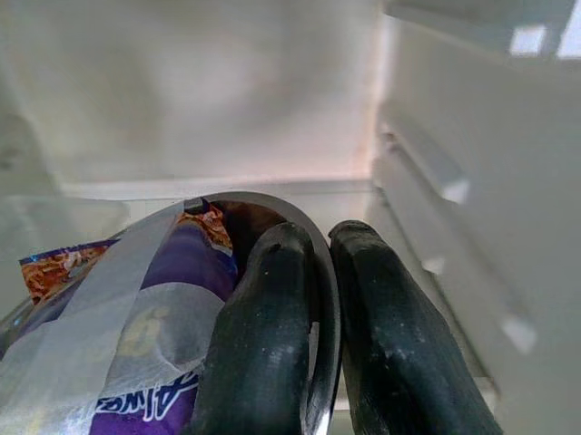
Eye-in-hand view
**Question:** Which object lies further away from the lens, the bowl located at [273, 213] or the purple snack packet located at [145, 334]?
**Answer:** The bowl.

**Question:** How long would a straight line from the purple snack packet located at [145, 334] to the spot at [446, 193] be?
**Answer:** 19.9 cm.

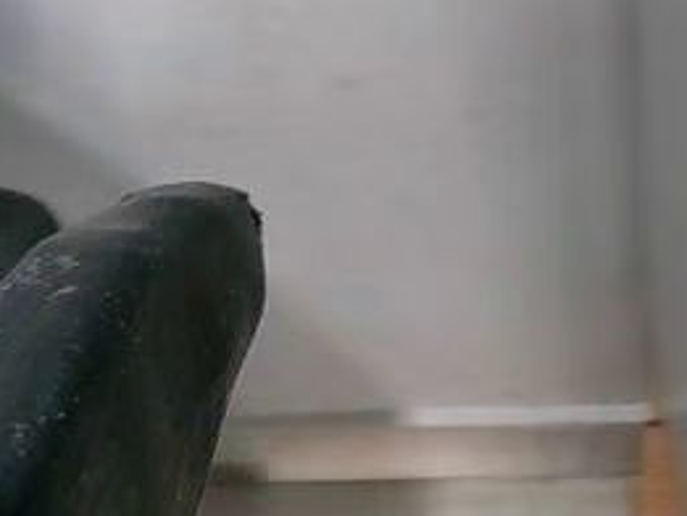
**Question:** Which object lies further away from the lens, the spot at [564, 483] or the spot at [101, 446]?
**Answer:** The spot at [564, 483].

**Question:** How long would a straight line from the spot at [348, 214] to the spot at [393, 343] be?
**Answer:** 14.1 cm.

